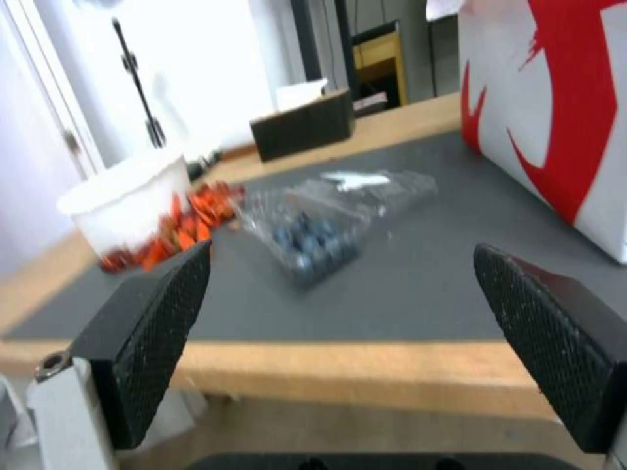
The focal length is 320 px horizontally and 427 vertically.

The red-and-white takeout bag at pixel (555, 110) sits 25 cm from the camera.
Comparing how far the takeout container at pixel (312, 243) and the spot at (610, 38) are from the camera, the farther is the takeout container at pixel (312, 243).
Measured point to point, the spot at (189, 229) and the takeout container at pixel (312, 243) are 24 cm apart.
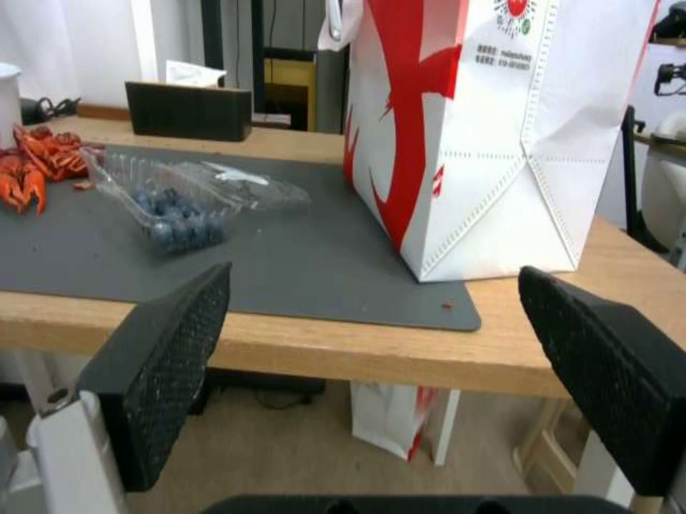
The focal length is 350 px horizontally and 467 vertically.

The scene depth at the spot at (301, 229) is 41 cm.
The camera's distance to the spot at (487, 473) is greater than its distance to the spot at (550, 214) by 77 cm.
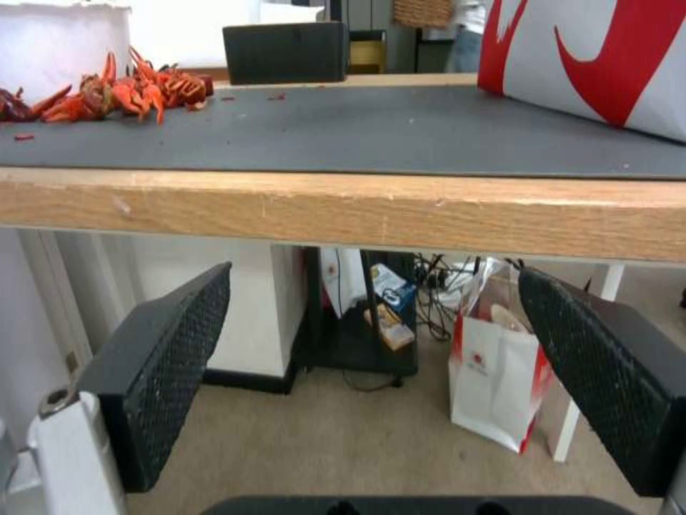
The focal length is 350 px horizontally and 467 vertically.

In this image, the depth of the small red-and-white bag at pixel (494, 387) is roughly 96 cm.
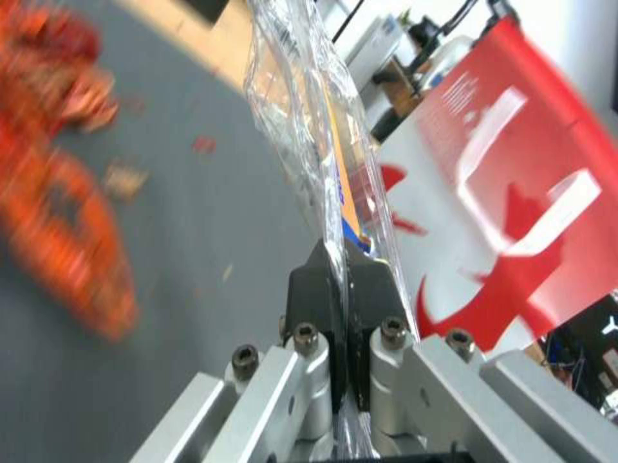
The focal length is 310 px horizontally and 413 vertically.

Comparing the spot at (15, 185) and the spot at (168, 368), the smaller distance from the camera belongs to the spot at (15, 185).
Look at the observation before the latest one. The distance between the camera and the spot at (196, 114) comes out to 39 cm.
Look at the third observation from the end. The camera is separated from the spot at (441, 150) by 30 cm.
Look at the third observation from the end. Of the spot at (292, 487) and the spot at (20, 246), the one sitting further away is the spot at (292, 487).
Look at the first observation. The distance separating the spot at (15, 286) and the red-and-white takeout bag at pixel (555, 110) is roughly 91 cm.
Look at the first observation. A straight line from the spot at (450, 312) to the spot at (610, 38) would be 17 cm long.
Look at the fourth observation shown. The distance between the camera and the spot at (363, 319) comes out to 11 cm.
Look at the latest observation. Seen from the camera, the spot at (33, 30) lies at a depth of 20 cm.
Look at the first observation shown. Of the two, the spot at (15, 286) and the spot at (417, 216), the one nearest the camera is the spot at (417, 216).
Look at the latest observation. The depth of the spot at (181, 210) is 25 cm.
